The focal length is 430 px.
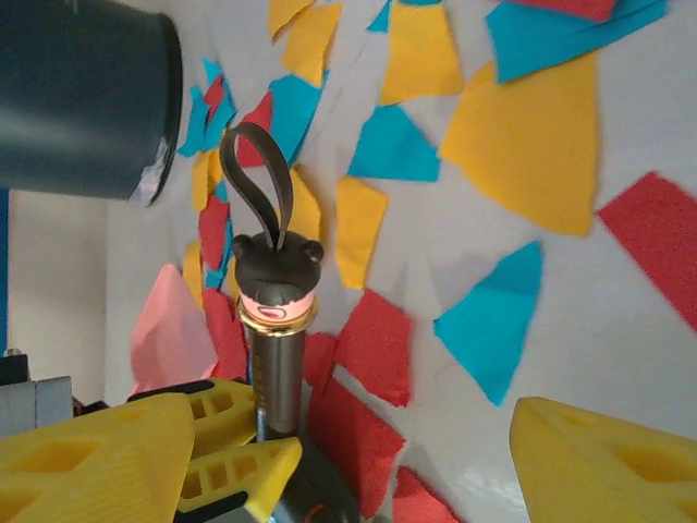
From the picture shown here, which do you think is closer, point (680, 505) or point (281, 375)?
point (680, 505)

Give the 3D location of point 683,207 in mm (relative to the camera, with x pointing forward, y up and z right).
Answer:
(130, 17, 104)

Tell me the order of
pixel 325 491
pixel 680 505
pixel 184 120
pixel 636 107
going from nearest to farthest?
pixel 680 505
pixel 636 107
pixel 325 491
pixel 184 120

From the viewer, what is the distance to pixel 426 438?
20.4cm

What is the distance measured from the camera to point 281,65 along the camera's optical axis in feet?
1.002

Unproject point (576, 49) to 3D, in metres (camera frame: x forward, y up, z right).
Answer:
(0.153, 0.076, 0.083)

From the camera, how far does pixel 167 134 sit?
0.456 meters

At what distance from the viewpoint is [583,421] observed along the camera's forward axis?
7.7cm

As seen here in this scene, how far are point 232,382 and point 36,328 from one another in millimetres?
661

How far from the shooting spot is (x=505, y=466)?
0.173m

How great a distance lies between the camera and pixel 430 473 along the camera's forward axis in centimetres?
20.2

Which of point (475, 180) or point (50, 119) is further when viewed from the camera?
point (50, 119)

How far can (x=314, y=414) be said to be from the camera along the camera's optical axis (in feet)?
0.886

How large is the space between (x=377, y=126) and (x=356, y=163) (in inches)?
0.94

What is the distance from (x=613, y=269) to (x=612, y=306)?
0.50 inches

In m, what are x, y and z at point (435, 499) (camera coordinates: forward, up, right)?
(0.197, -0.110, 0.041)

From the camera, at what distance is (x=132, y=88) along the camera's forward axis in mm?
428

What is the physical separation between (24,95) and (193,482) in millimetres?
383

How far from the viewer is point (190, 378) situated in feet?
1.395

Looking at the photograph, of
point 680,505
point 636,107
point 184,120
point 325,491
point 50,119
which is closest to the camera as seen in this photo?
point 680,505

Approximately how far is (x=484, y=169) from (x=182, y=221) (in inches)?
13.98

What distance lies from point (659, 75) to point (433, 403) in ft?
0.506

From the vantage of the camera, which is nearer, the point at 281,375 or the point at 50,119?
the point at 281,375
